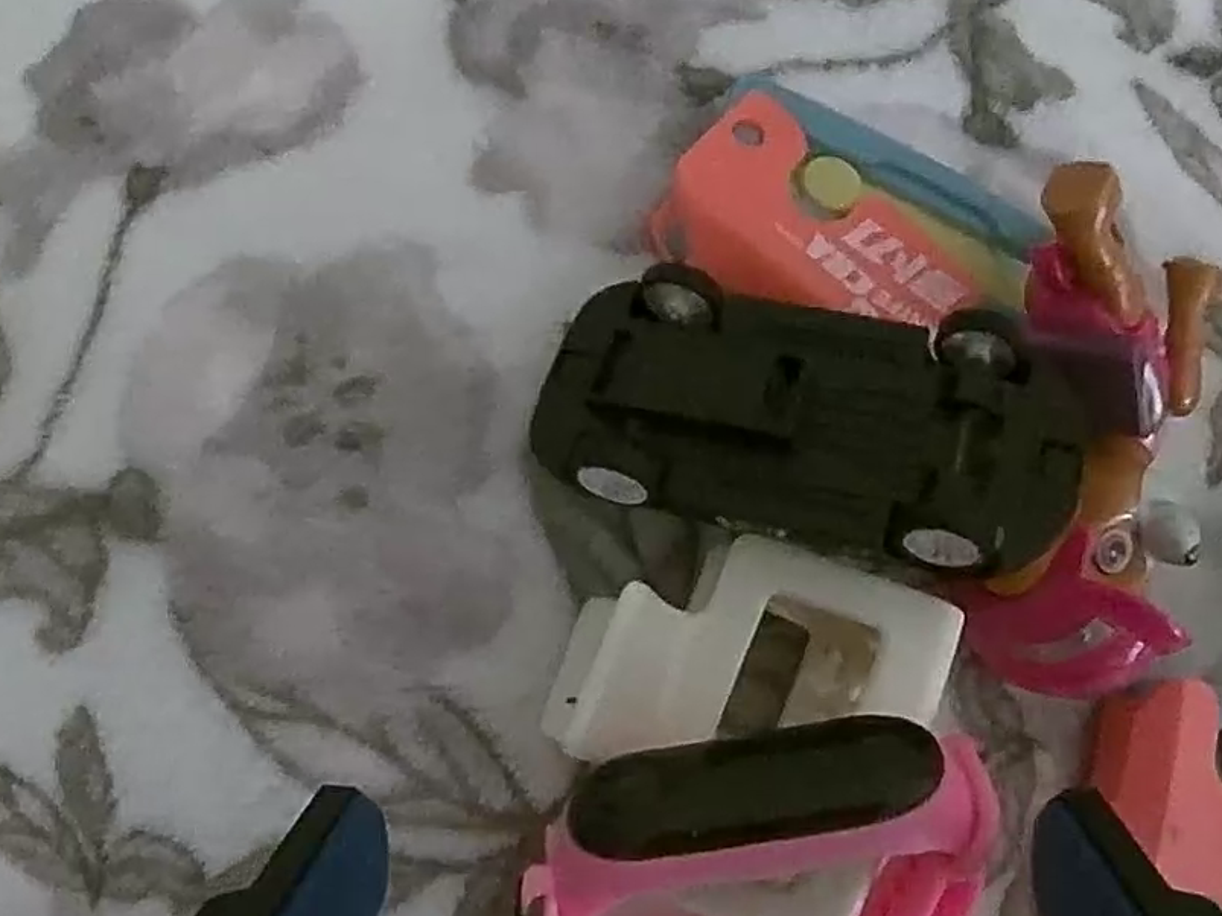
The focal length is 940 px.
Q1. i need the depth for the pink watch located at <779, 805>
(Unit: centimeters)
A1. 10.2 cm

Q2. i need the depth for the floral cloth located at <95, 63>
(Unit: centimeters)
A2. 12.8 cm

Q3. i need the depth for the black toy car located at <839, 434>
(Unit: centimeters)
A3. 12.0 cm

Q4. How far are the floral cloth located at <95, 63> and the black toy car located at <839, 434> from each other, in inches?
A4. 5.9 in

